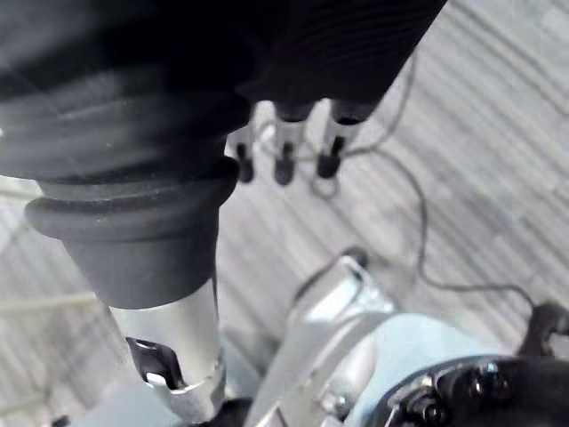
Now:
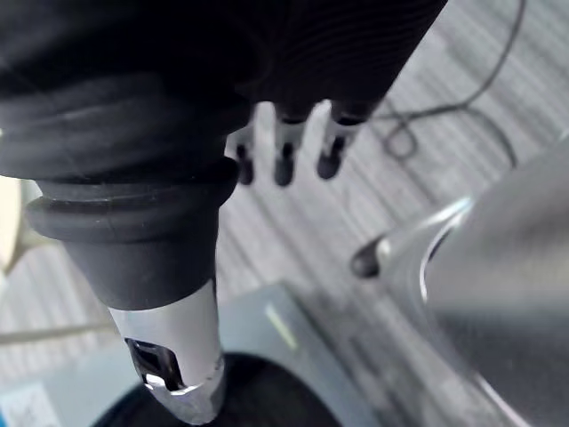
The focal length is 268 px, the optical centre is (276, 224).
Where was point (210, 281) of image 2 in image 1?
on the gripper
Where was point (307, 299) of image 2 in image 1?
[250, 346]
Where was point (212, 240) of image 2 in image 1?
on the gripper
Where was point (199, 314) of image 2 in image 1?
on the gripper
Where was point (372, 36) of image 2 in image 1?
on the gripper
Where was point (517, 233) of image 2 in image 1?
moved
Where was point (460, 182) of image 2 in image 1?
[380, 216]
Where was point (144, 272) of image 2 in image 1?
on the gripper
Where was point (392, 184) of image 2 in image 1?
[322, 221]
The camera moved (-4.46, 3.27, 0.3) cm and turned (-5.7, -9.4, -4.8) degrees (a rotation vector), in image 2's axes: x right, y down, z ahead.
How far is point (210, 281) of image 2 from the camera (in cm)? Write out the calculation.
In image 1: it moves with the camera, so can't triangulate
Estimated depth ≈ 7.2 cm
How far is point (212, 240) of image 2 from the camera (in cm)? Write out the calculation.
In image 1: it moves with the camera, so can't triangulate
Estimated depth ≈ 6.8 cm
